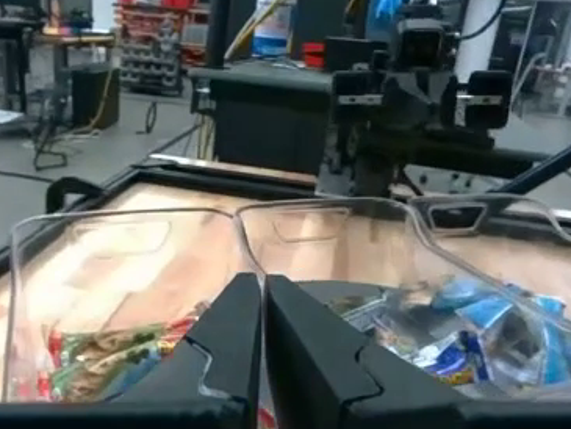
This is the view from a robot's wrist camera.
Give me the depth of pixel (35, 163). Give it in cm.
I'd estimate 257.6 cm.
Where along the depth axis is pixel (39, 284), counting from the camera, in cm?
Close to 37.2 cm.
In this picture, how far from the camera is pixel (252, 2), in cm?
Looks like 130.5 cm.
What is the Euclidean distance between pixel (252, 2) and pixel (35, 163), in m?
1.814 m or so.
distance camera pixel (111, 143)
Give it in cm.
Approximately 292.1 cm.
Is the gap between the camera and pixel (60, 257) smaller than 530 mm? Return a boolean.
true
